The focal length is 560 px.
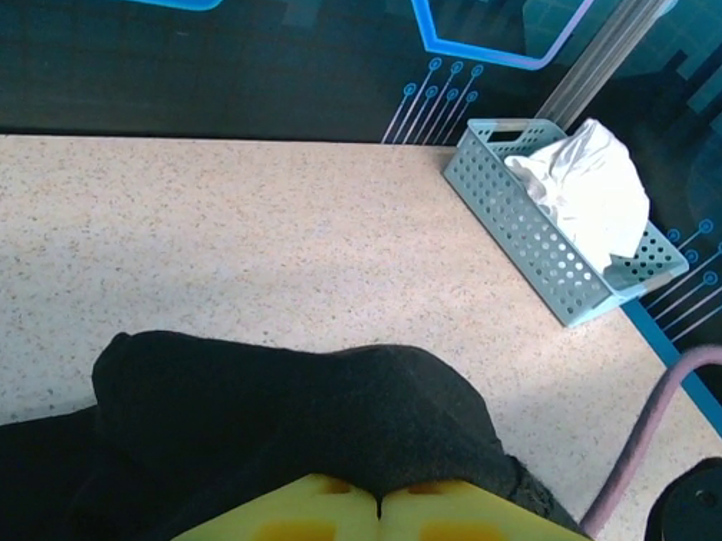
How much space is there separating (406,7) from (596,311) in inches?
16.00

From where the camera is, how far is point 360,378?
95 millimetres

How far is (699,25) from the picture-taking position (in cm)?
68.8

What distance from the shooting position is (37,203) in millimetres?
478

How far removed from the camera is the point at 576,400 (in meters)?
0.591

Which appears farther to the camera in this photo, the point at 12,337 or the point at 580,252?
the point at 580,252

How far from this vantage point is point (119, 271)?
1.536 ft

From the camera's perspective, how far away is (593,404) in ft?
1.959

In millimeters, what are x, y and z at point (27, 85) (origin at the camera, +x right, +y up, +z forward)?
(-291, 162, 492)

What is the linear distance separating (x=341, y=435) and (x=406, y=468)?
0.48 inches

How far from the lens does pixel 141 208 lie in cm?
52.1

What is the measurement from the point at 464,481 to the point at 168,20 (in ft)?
1.729

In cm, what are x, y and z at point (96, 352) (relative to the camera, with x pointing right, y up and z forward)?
(-19.7, -6.2, 41.6)

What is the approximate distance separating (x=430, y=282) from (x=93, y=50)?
1.289 feet

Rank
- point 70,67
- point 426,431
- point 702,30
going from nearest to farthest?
point 426,431 < point 70,67 < point 702,30

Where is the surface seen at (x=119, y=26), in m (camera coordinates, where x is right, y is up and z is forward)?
(-0.209, 0.211, 0.488)

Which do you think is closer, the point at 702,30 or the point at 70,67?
the point at 70,67

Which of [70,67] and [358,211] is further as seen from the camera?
[358,211]

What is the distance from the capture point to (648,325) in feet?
2.455

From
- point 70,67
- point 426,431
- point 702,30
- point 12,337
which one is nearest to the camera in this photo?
point 426,431

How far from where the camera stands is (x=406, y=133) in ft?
2.516

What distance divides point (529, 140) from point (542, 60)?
110 millimetres

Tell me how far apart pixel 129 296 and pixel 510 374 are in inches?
14.77
